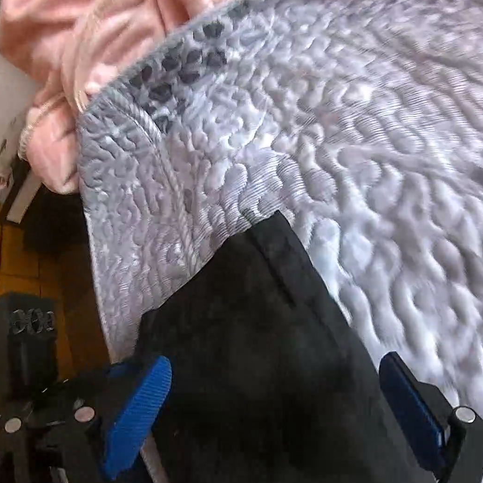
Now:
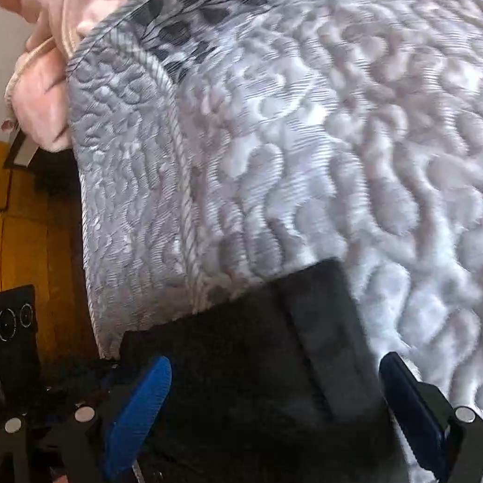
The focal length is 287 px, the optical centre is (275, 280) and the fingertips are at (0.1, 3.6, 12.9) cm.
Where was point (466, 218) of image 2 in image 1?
[369, 179]
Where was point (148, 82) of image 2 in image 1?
[142, 133]
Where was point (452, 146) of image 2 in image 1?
[353, 139]
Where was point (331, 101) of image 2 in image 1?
[275, 130]
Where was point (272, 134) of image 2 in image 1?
[239, 157]
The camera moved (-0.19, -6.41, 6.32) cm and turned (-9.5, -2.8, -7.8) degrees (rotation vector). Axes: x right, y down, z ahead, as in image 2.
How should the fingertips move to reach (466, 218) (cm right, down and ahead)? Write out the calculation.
Match in image 1: (369, 179)
Lens distortion: significant, but it mostly cancels in the depth
Corrected for the turn = (369, 179) rotated by (9.5, 2.8, 7.8) degrees = (410, 136)
Disparity in y = 136 - 218 = -82 px
Pixels from centre = 136 - 280 = -144 px
Depth = (focal length * move down - pixels from centre * move ahead) / disparity = (287 * (-6.41) - (-144) * 6.32) / (-82) = (-1839.67 - (-910.08)) / (-82) = -929.59 / (-82) = 11.3 cm
Right of the camera ≈ 9.2 cm
Down from the camera ≈ -3.0 cm
Offset = (right, down, depth) - fingertips = (9.2, -3.0, 11.3) - (0.1, 3.6, 12.9) = (9.1, -6.6, -1.6) cm
Is that point where the fingertips would close? no
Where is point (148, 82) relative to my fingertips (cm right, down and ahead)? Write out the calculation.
Match in image 1: (142, 133)
Lens distortion: too large to triangulate
Depth by eye ≈ 17.4 cm
Right of the camera ≈ -10.3 cm
Down from the camera ≈ -16.1 cm
Offset = (right, down, depth) - fingertips = (-10.3, -16.1, 17.4) - (0.1, 3.6, 12.9) = (-10.4, -19.7, 4.5) cm
Is that point where the fingertips would close? no
